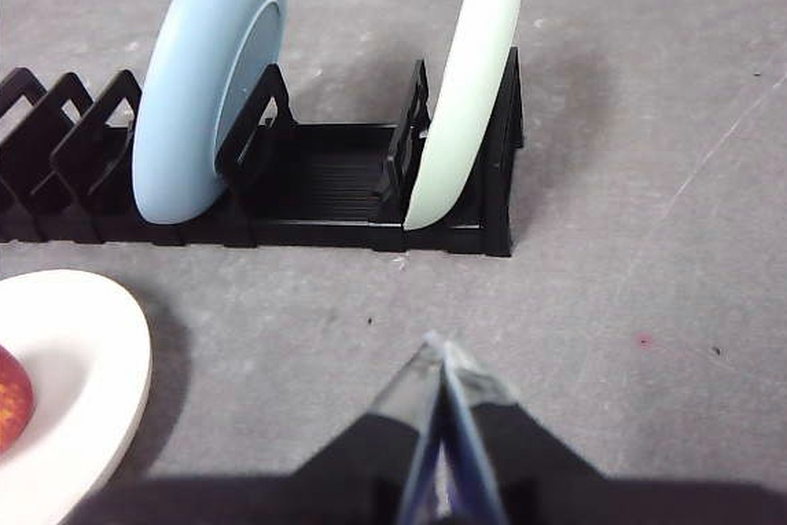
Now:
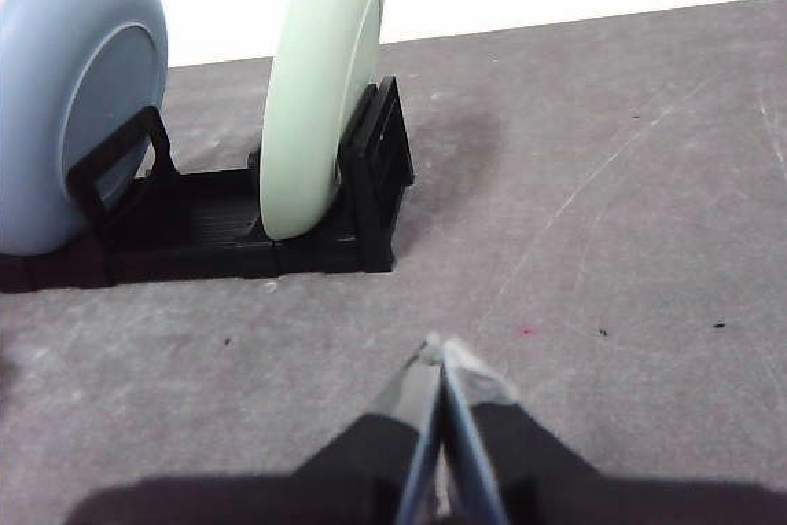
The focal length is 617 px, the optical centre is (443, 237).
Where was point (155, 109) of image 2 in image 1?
[277, 66]
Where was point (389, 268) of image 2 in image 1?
[508, 253]
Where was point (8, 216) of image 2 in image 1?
[173, 204]
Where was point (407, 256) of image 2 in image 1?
[524, 240]
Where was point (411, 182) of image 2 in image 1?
[521, 145]
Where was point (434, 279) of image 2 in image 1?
[553, 270]
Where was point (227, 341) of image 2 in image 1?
[370, 320]
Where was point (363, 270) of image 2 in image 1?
[484, 252]
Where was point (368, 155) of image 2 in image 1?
[502, 160]
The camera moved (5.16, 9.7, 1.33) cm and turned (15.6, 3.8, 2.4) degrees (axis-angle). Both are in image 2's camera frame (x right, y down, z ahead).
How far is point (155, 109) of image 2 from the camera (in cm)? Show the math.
Match in image 1: (277, 66)
Lens distortion: small
With the camera's turn undone = (277, 66) rotated by (-15.6, -3.8, -2.4) degrees = (235, 244)
Disparity in y = 244 − 109 = 135 px
Pixels from centre = 244 − 237 = 7 px
Depth = (focal length × move down − pixels from centre × move ahead) ÷ disparity = (617 × 9.7 − 7 × 1.33) ÷ 135 = (5984.9 − 9.31) ÷ 135 = 5975.59 ÷ 135 = 44.3 cm
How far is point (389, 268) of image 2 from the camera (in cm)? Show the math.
Match in image 1: (508, 253)
Lens distortion: small
With the camera's turn undone = (508, 253) rotated by (-15.6, -3.8, -2.4) degrees = (473, 424)
Disparity in y = 424 − 268 = 156 px
Pixels from centre = 424 − 237 = 187 px
Depth = (focal length × move down − pixels from centre × move ahead) ÷ disparity = (617 × 9.7 − 187 × 1.33) ÷ 156 = (5984.9 − 248.71) ÷ 156 = 5736.19 ÷ 156 = 36.8 cm
